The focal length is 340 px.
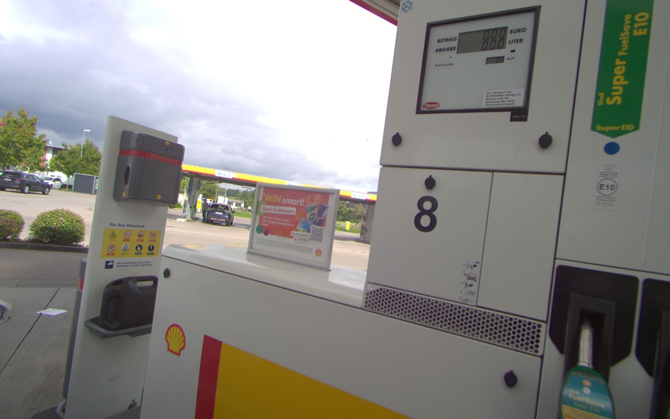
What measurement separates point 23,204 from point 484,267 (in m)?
27.0

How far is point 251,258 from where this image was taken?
1202cm

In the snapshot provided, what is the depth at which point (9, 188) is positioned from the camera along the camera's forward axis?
1088 inches

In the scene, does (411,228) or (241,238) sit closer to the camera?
(241,238)

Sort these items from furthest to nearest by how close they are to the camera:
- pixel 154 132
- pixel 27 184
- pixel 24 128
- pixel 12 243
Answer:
pixel 24 128 > pixel 27 184 > pixel 12 243 > pixel 154 132

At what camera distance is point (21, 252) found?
7.17 m

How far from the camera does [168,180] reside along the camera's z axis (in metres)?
2.00

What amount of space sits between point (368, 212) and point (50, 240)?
2389cm

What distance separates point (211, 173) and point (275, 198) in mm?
23506

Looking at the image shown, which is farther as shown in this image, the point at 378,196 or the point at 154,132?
the point at 378,196

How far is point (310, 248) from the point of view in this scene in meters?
18.1

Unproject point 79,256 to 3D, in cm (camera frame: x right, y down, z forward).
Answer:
(-559, 79, 749)

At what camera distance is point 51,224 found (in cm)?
784

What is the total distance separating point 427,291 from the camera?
943 centimetres

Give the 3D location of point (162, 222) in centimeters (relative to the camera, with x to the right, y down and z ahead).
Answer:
(-112, 2, 221)

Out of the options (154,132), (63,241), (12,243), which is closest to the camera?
(154,132)

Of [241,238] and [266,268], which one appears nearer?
[266,268]

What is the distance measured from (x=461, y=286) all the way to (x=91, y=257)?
9.86 m

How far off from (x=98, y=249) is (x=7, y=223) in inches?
87.9

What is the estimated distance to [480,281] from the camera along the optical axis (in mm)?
14816

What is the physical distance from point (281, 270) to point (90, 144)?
2083 inches

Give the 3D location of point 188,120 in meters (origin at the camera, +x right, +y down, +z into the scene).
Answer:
(-0.87, -0.56, 2.02)

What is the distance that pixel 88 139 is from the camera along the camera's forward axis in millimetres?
48585
